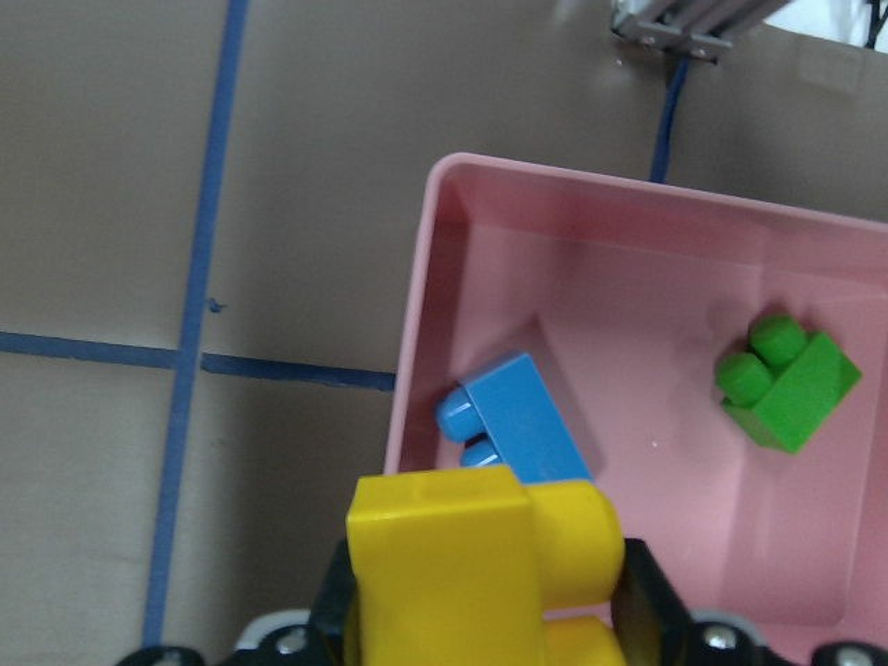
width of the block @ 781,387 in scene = 6.9 centimeters
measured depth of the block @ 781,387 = 35.6 centimeters
